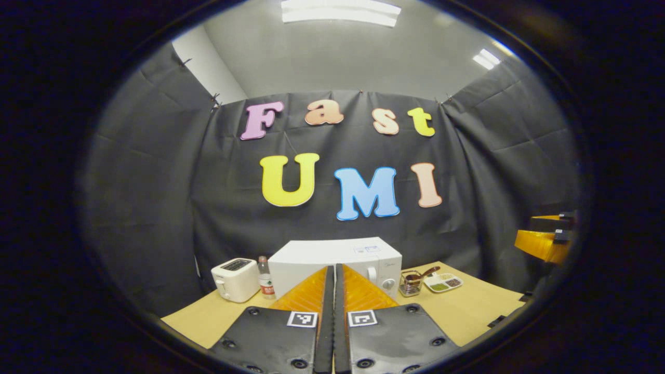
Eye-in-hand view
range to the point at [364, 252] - 20 in
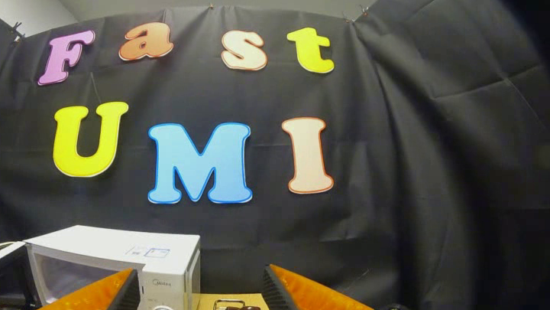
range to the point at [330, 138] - 35 in
